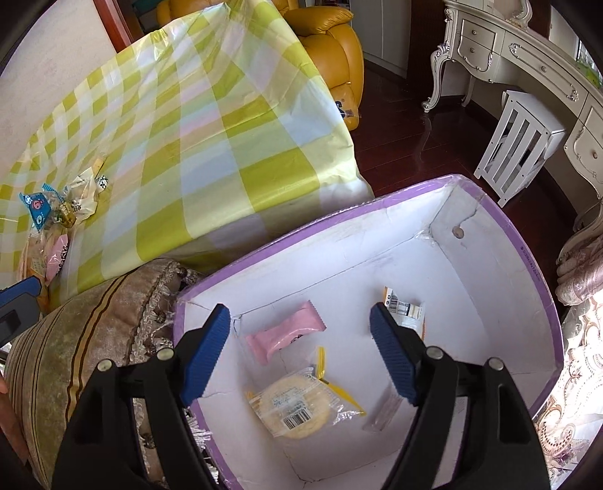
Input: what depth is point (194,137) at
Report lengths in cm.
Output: 22.8 cm
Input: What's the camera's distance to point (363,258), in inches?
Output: 10.8 in
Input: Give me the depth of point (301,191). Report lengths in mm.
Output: 183 mm
